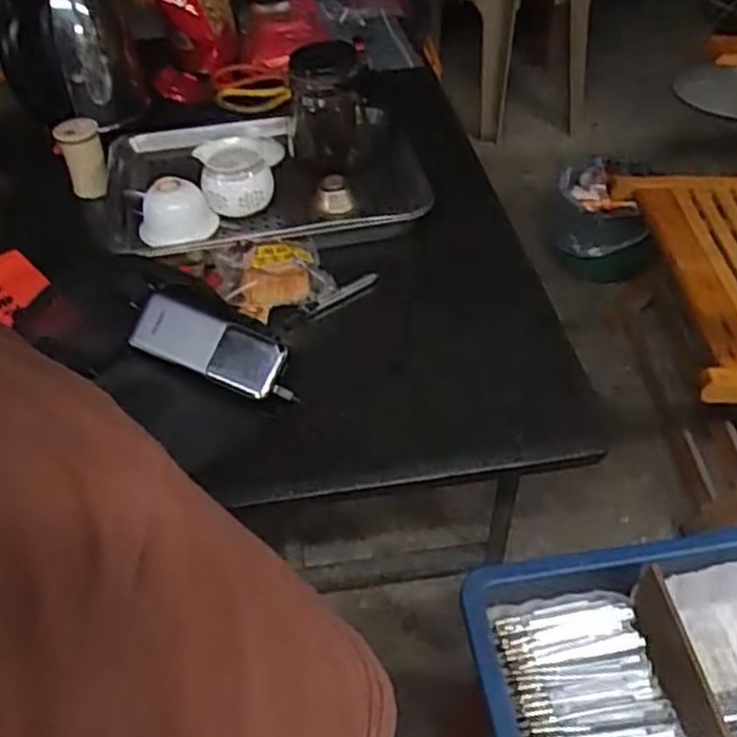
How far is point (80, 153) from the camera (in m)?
0.850
